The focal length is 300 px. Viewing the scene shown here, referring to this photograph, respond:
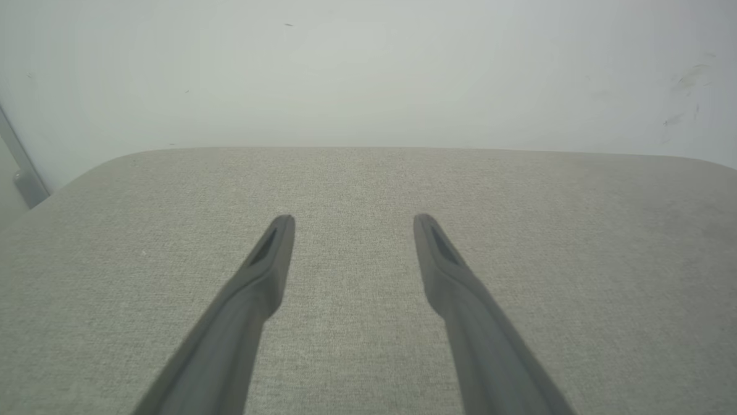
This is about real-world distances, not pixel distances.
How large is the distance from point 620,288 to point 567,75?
0.53 metres

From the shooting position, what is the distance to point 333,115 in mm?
628

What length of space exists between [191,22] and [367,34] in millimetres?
314

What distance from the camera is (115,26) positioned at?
0.51 metres

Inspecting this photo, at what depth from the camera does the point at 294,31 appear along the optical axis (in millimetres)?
537

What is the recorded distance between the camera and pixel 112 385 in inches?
7.01

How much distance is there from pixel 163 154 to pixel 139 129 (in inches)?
10.15

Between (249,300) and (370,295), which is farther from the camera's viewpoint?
(370,295)

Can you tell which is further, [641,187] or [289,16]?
[289,16]

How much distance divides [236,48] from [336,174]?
357mm

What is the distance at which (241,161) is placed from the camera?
0.43m

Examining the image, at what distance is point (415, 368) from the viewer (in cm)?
19.3

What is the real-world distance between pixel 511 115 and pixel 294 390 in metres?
0.66

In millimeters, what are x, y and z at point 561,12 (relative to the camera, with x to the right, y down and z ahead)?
(354, -359, 540)

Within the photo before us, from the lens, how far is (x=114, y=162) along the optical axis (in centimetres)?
43.8

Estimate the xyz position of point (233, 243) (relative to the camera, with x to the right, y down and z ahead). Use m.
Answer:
(-0.123, 0.032, 0.276)

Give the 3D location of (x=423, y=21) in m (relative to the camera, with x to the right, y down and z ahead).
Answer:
(0.098, -0.336, 0.539)

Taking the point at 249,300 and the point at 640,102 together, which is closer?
the point at 249,300

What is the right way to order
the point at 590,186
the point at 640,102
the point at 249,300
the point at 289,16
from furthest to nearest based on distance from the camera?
the point at 640,102
the point at 289,16
the point at 590,186
the point at 249,300

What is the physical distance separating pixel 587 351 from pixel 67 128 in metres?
0.93

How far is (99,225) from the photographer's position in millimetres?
299

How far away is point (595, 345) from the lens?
0.21 m

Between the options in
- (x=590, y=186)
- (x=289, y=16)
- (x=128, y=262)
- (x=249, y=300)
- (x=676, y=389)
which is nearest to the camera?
(x=249, y=300)
